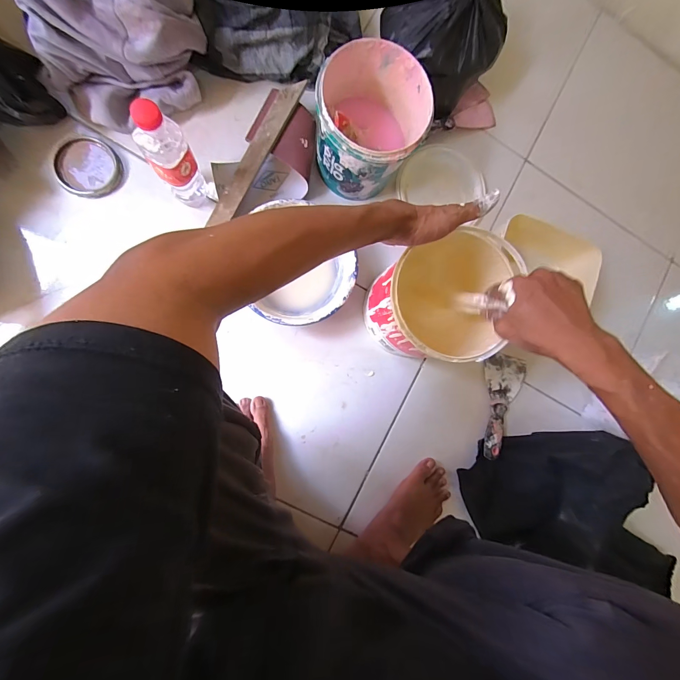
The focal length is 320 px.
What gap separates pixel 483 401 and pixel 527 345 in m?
0.30

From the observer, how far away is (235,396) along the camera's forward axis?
0.55 metres

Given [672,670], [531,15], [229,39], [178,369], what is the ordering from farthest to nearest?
1. [531,15]
2. [229,39]
3. [672,670]
4. [178,369]

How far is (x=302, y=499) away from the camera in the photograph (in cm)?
56.0

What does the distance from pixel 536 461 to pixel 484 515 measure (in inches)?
5.79

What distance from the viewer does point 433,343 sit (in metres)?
0.56

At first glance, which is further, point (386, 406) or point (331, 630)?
point (386, 406)

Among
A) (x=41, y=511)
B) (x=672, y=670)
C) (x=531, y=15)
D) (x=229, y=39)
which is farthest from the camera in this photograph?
(x=531, y=15)

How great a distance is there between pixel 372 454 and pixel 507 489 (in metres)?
0.26

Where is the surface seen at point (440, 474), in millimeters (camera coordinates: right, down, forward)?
(183, 247, 588)

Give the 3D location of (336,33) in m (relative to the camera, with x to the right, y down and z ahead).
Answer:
(-0.007, -0.543, 0.570)

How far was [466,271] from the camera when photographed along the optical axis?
0.52m

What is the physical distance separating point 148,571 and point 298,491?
469 mm

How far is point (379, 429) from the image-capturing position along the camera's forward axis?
59.0 cm

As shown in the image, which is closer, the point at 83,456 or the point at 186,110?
the point at 83,456

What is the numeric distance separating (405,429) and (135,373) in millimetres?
528

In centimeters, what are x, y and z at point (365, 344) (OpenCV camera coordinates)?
(4.6, 0.8, 59.2)

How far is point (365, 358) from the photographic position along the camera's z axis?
0.59 metres

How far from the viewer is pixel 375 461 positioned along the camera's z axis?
585mm

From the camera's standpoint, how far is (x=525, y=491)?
56.6 centimetres

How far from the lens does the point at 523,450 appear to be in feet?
1.88

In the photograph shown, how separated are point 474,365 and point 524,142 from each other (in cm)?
46.8

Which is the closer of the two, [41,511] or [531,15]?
[41,511]
